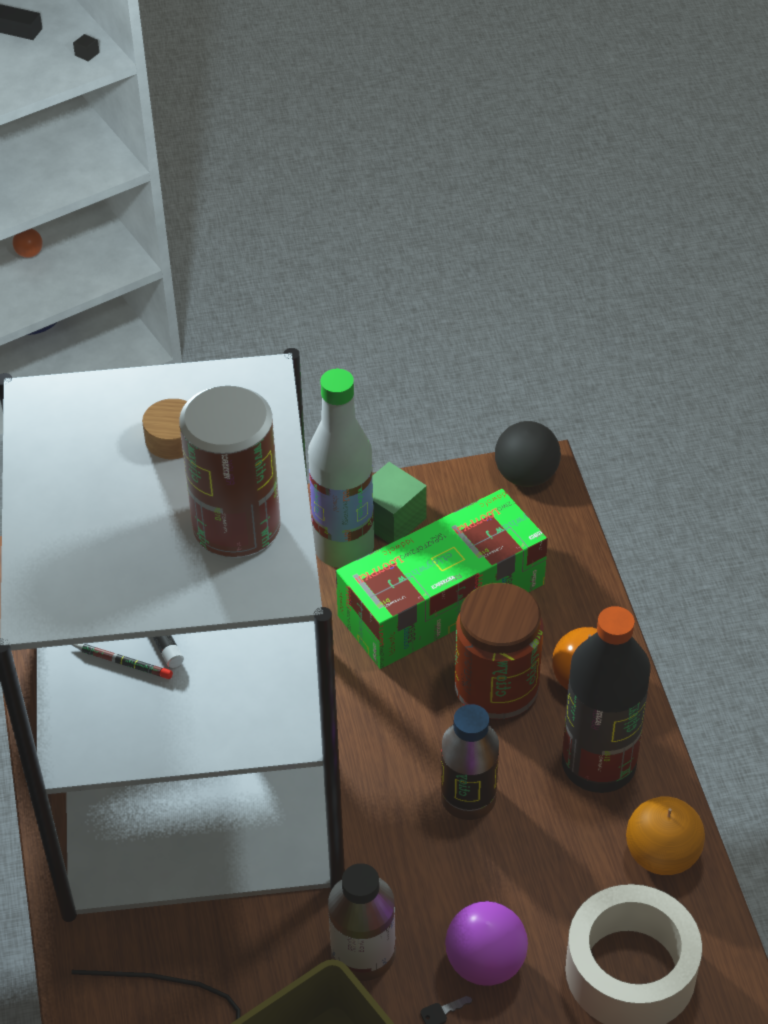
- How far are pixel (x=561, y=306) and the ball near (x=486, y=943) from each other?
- 163 centimetres.
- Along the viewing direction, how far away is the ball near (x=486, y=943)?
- 164 centimetres.
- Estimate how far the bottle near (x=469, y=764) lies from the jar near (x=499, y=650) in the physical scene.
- 11 centimetres.
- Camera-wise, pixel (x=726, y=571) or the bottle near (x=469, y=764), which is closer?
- The bottle near (x=469, y=764).
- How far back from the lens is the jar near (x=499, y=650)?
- 178 centimetres.
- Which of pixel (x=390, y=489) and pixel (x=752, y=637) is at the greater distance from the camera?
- Pixel (x=752, y=637).
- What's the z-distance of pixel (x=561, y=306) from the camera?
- 312 centimetres.
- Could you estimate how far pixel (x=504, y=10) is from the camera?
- 363 centimetres.
